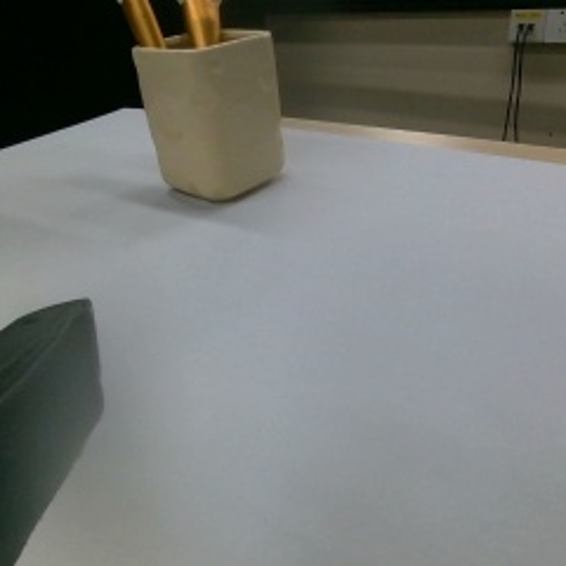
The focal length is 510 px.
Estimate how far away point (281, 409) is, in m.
0.21
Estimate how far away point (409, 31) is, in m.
1.44
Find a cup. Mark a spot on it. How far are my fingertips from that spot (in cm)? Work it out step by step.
Where the fingertips would meet: pixel (341, 312), depth ≈ 11.2 cm
Cup: pixel (208, 86), depth ≈ 33.6 cm
Ahead = object depth − fingertip depth = 33.6 − 11.2 = 22.4 cm
Right of the fingertips ≈ -6.9 cm
Down from the fingertips ≈ -13.5 cm
Distance = √(ahead² + right² + down²) = √(22.4² + (-6.9)² + (-13.5)²) = 27.0 cm
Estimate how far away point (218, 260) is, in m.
0.31
